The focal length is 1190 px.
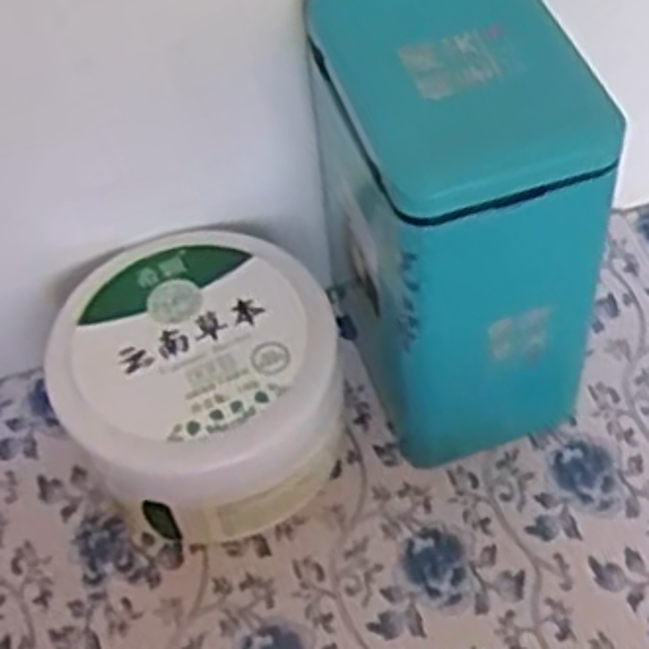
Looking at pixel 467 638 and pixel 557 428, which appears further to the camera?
pixel 557 428

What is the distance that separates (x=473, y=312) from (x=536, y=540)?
0.092m

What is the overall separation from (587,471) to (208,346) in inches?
5.33

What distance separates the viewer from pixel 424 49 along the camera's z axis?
1.055ft

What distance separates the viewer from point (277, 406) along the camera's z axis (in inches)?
14.20

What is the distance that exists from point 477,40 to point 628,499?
165 millimetres

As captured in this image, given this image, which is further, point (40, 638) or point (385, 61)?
point (40, 638)

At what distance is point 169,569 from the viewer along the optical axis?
1.280 feet

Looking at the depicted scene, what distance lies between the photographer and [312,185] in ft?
1.312

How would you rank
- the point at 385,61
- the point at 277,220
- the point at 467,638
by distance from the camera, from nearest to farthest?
the point at 385,61 → the point at 467,638 → the point at 277,220

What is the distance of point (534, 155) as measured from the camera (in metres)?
0.303

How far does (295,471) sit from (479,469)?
0.228 ft

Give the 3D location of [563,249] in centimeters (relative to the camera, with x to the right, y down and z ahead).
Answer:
(6.7, -2.1, 33.1)

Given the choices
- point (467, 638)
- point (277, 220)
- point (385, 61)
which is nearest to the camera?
point (385, 61)

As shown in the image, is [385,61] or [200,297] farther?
[200,297]

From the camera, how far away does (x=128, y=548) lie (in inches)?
15.58

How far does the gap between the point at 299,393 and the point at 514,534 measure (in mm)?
88

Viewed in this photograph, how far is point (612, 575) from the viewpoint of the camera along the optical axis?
379mm

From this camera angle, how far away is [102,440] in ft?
1.167

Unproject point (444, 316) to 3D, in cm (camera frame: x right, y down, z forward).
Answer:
(3.4, -0.2, 33.7)

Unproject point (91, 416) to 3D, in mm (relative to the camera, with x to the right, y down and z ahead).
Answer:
(-70, 28, 362)

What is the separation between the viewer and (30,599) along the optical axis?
1.273 ft
